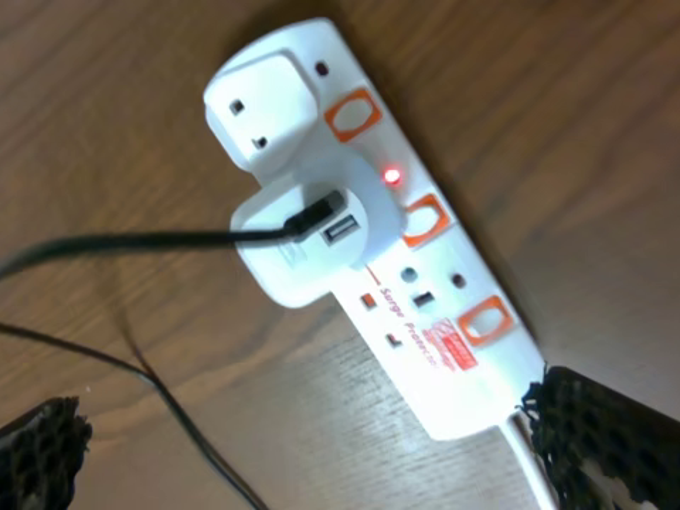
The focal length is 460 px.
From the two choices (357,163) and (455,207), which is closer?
(357,163)

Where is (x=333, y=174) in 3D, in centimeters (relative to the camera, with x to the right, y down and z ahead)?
(-0.3, -3.0, 17.2)

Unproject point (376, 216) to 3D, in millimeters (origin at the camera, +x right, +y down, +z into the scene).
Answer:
(13, -14, 174)

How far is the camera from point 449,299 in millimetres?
210

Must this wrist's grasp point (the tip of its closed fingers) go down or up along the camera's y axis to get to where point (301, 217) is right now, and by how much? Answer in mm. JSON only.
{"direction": "up", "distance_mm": 48}

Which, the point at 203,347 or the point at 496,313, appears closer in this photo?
the point at 496,313

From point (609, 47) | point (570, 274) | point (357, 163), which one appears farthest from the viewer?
point (570, 274)

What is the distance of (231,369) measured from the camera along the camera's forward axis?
0.891 ft

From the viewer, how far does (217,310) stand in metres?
0.262

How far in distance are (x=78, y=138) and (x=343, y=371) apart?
0.656 feet

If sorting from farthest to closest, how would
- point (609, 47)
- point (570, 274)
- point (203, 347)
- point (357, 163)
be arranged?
point (203, 347) → point (570, 274) → point (609, 47) → point (357, 163)

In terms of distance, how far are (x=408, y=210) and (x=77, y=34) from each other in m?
0.197

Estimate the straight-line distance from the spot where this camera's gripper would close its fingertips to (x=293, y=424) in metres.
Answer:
0.193

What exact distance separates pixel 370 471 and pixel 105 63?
0.897 feet

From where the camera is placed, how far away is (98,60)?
23.1 centimetres

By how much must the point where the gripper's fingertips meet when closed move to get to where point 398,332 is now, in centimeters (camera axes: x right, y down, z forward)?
(3.7, 0.2, 12.4)

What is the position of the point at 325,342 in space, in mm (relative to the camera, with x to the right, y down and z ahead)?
(-9, 48, 255)

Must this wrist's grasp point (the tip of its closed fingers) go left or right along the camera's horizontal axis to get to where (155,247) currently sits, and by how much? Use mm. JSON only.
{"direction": "left", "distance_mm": 95}

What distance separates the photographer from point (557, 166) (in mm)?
210

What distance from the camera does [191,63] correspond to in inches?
8.79

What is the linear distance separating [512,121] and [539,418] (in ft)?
0.503

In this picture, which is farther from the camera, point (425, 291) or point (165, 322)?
point (165, 322)

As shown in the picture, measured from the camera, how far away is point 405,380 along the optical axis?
0.226 m

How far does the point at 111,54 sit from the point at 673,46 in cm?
25.2

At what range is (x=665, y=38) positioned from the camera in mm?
190

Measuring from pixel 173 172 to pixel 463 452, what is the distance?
8.67 inches

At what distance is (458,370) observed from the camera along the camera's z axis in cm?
21.7
